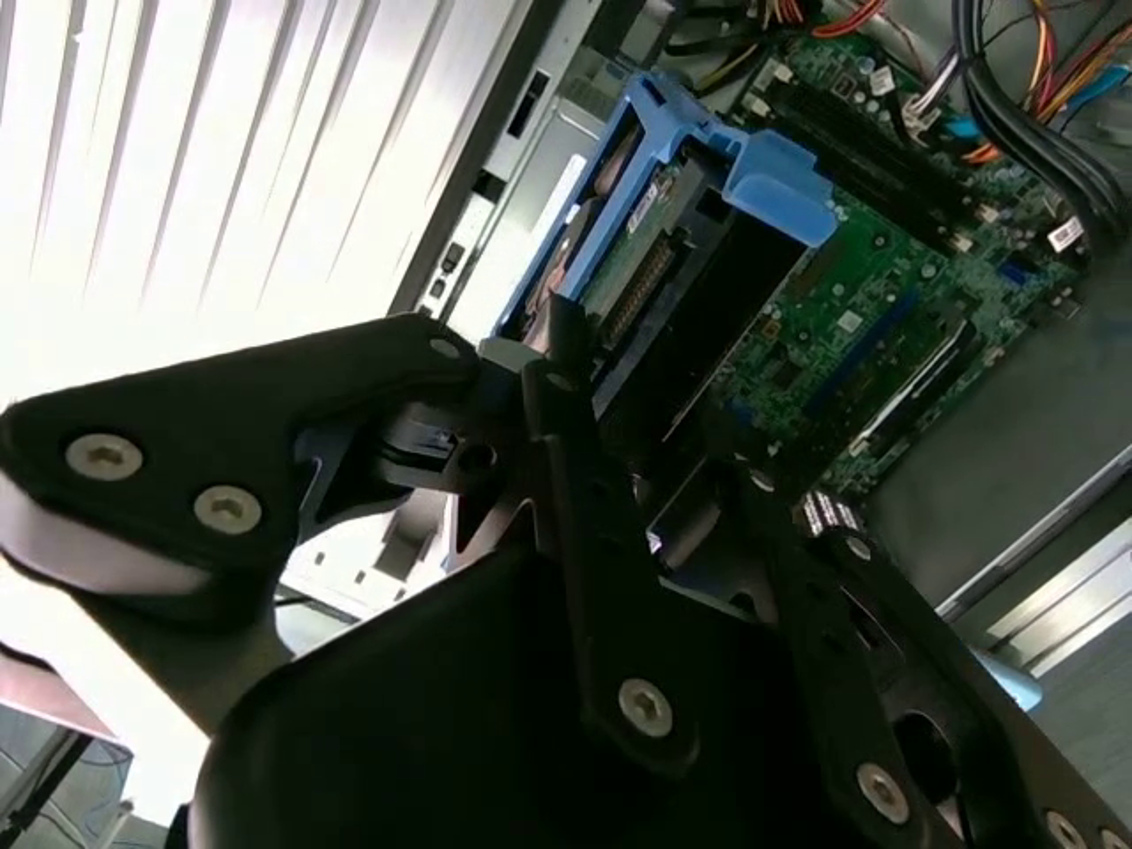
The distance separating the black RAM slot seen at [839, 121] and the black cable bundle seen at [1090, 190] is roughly thirteen centimetres.
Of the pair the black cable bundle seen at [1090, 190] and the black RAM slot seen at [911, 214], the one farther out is the black RAM slot.
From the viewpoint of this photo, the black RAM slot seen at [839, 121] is forty centimetres away.
